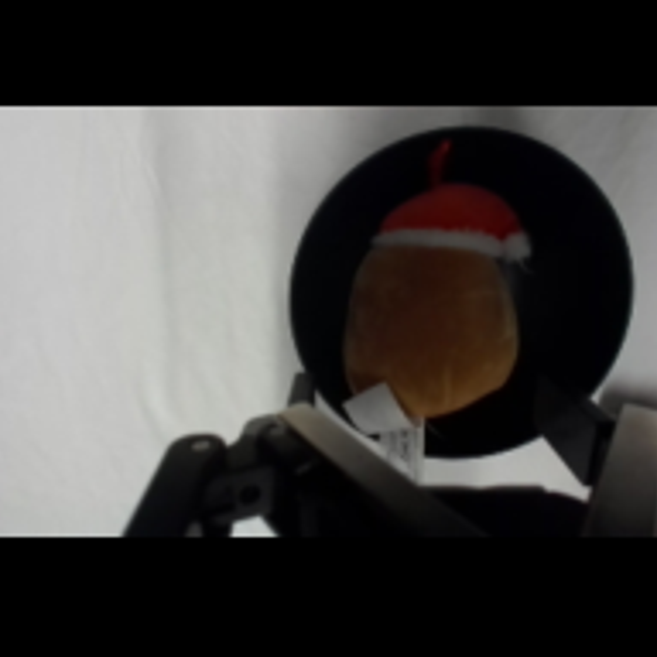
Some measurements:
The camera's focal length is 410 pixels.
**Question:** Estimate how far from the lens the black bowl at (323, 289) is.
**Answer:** approximately 0.242 meters

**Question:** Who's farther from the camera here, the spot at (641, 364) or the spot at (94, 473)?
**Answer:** the spot at (94, 473)

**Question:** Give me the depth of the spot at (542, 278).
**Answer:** approximately 0.249 meters

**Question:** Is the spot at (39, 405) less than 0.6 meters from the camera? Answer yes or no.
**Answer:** yes

